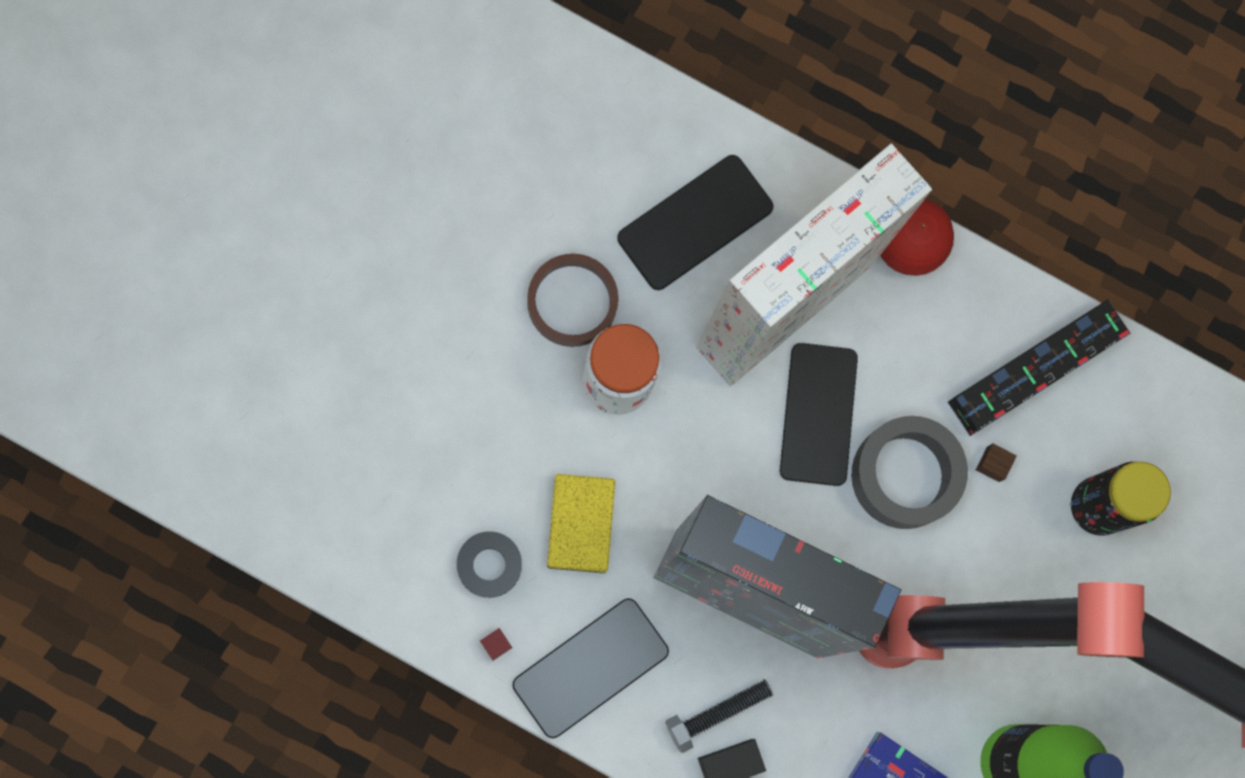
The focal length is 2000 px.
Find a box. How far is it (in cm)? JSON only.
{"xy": [810, 265], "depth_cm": 172.7}
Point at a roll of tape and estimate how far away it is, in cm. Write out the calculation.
Position in the image: (578, 263)
Endpoints: (572, 254), (572, 346)
Size in the image = 346 - 254 = 92 px
Physical size ~ 9.6 cm
Distance = focal length * physical size / size in the image = 2000 * 9.6 / 92 = 208.7 cm
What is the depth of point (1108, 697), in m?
2.003
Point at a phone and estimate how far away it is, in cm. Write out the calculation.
Position in the image: (590, 668)
Endpoints: (529, 712), (651, 624)
Size in the image = sqrt((651 - 529)**2 + (712 - 624)**2) = 150 px
Physical size ~ 14.8 cm
Distance = focal length * physical size / size in the image = 2000 * 14.8 / 150 = 197.3 cm
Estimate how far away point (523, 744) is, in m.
2.583
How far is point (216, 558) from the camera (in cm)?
259.9
